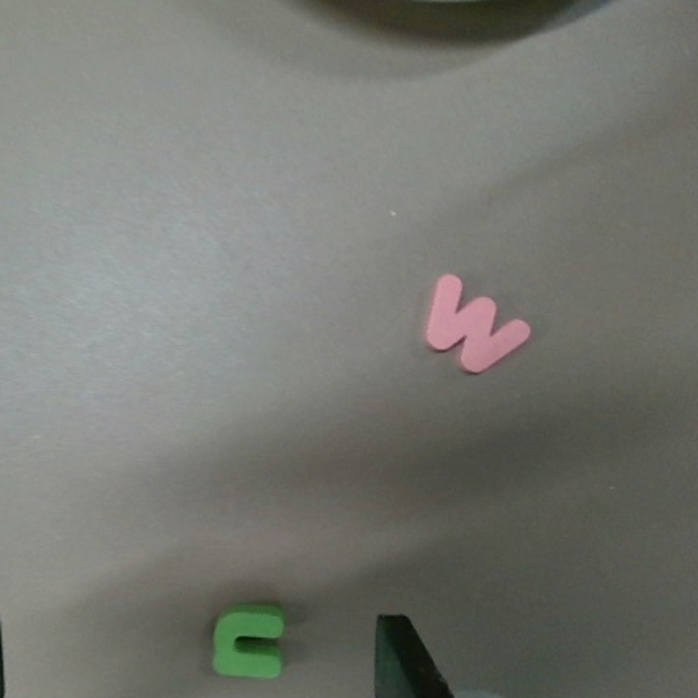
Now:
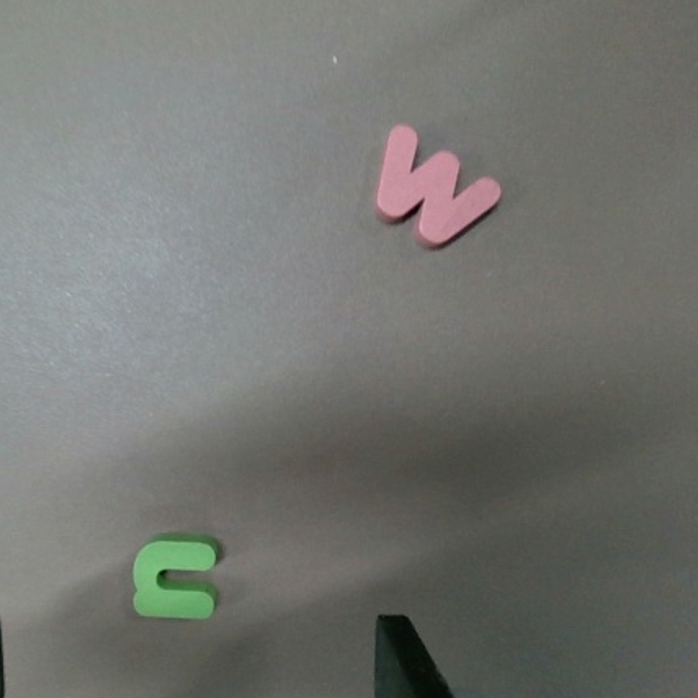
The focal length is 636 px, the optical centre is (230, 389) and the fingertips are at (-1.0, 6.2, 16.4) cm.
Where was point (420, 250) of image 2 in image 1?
[461, 375]
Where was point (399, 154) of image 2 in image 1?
[446, 298]
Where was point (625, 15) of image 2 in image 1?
[636, 184]
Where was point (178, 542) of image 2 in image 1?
[253, 614]
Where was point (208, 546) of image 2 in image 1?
[278, 617]
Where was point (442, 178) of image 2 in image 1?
[481, 319]
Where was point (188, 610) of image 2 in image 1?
[259, 671]
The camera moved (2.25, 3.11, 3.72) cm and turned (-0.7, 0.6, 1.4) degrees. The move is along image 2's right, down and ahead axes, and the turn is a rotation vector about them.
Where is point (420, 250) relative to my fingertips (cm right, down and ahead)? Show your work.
In image 1: (461, 375)
Lens distortion: small
With the camera's turn undone = (461, 375) rotated by (0.7, -0.6, -1.4) degrees = (453, 362)
Shift in y = 362 - 250 = 112 px
Pixels from centre = 362 - 389 = -27 px
Depth = (focal length * move down - pixels from centre * move ahead) / shift = (636 * 3.11 - (-27) * 3.72) / 112 = (1977.96 - (-100.44)) / 112 = 2078.4 / 112 = 18.6 cm
Right of the camera = (x - centre x) * depth / focal length = (420 - 230) * 18.6 / 636 = 5.6 cm
Down from the camera = (y - centre y) * depth / focal length = (250 - 389) * 18.6 / 636 = -4.1 cm
From the fingertips = (right, down, depth) - fingertips = (5.6, -4.1, 18.6) - (-1.0, 6.2, 16.4) = (6.6, -10.3, 2.2) cm
Would the fingertips close on that exact spot? no
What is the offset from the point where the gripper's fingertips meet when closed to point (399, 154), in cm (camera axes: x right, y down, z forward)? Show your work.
In image 1: (446, 298)
Lens distortion: small
With the camera's turn undone = (446, 298) rotated by (0.7, -0.6, -1.4) degrees = (437, 285)
Shift in y = 285 - 154 = 131 px
Pixels from centre = 285 - 389 = -104 px
Depth = (focal length * move down - pixels from centre * move ahead) / shift = (636 * 3.11 - (-104) * 3.72) / 131 = (1977.96 - (-386.88)) / 131 = 2364.84 / 131 = 18.1 cm
Right of the camera = (x - centre x) * depth / focal length = (399 - 230) * 18.1 / 636 = 4.8 cm
Down from the camera = (y - centre y) * depth / focal length = (154 - 389) * 18.1 / 636 = -6.7 cm
From the fingertips = (right, down, depth) - fingertips = (4.8, -6.7, 18.1) - (-1.0, 6.2, 16.4) = (5.8, -12.9, 1.7) cm
Would the fingertips close on that exact spot? no
